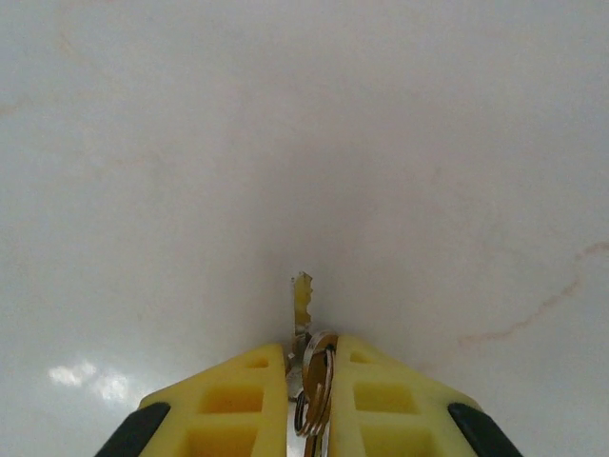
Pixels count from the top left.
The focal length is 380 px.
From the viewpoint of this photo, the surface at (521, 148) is 8.9 cm away.
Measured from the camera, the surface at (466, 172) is 9.0 cm away.
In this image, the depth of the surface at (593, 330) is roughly 9.4 cm.
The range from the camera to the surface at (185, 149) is 9.1 cm.
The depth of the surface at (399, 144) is 9.0 cm.
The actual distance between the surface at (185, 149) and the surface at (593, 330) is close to 11.2 cm.
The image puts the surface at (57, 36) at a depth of 8.9 cm.
